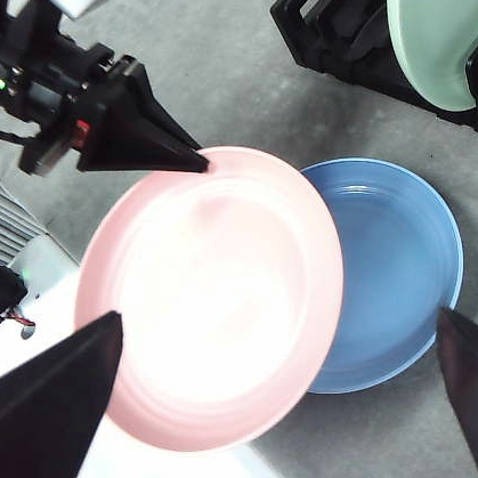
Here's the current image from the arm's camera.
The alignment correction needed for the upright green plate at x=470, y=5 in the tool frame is 15.3 centimetres to the right and 7.0 centimetres up.
